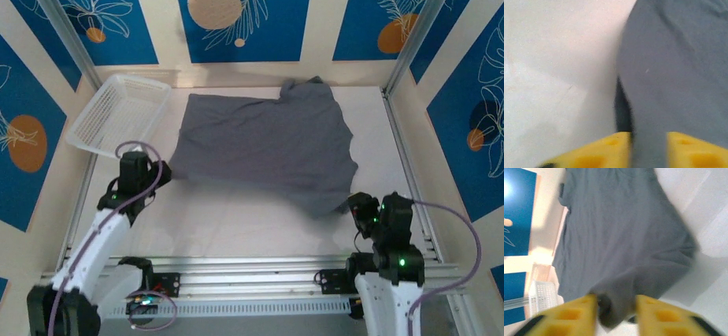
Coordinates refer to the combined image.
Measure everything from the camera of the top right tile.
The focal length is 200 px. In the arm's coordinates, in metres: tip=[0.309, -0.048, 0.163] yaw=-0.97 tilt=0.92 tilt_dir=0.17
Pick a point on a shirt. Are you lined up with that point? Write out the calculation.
Shirt: at (709, 64)
Going straight down, the gripper lands at: (585, 143)
Offset right in the picture ≈ 0.190 m
Offset up in the picture ≈ 0.122 m
Picture right, in the arm's axes = (cos(yaw), sin(yaw)) = (cos(-0.97), sin(-0.97)) = (0.565, -0.825)
Picture up, in the arm's axes = (-sin(yaw), cos(yaw)) = (0.825, 0.565)
Move = offset right × picture right + offset up × picture up = 0.190 × (0.565, -0.825) + 0.122 × (0.825, 0.565) = (0.208, -0.088) m
New position = tip + move = (0.309, -0.048) + (0.208, -0.088) = (0.517, -0.136) m
Length of the move = √(0.208² + (-0.088)²) = 0.226 m
Lined up (within 0.02 m)? 0.226 ≥ 0.02, so no
